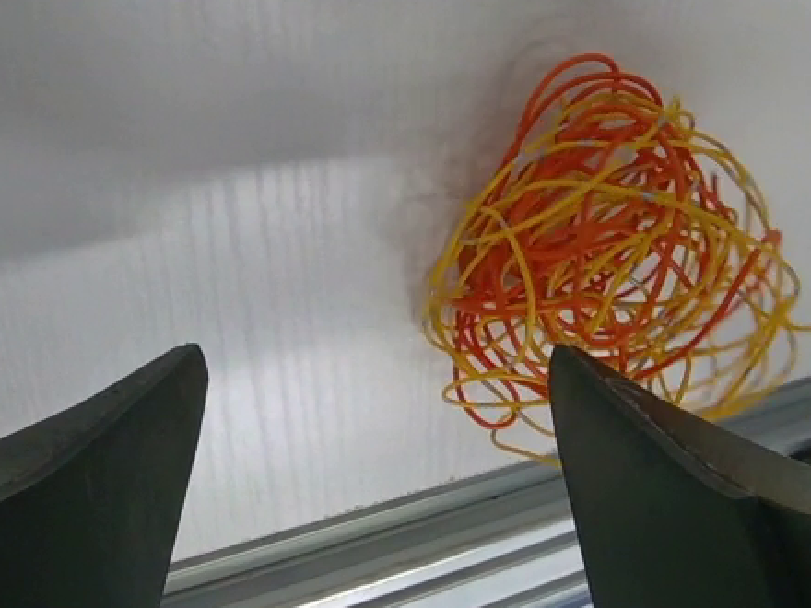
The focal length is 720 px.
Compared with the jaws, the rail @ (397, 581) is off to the right.
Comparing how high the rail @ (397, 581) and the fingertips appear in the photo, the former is lower.
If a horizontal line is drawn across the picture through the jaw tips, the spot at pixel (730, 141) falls above it.
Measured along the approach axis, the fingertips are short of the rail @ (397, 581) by 1.0 cm.
